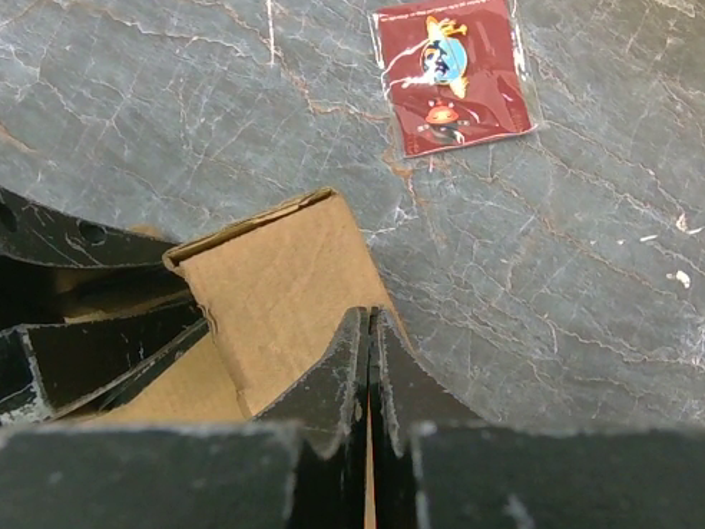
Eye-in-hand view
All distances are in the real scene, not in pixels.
Q: Give an estimate of the distance between the spot at (238, 350) and the spot at (631, 16). Don't use digits.
A: twenty-four centimetres
Q: From this vantage point, how far off is the spot at (442, 242)? Don't use digits.
A: twenty-five centimetres
Q: How far is the spot at (43, 349) away from the spot at (510, 343)? Don't use digits.
A: eighteen centimetres
Q: Compare the depth of the spot at (43, 349) and the spot at (510, 343); which is closer to the camera?
A: the spot at (43, 349)
Q: Report the depth value at the spot at (631, 16). Don't use digits.
A: twenty-six centimetres
